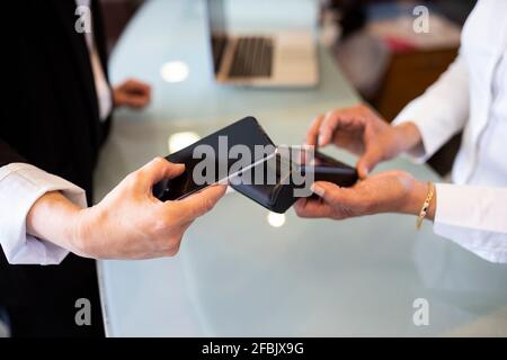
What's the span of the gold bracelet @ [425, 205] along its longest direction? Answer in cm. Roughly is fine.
Estimated 6 cm.
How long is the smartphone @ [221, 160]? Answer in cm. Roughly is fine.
15 cm.
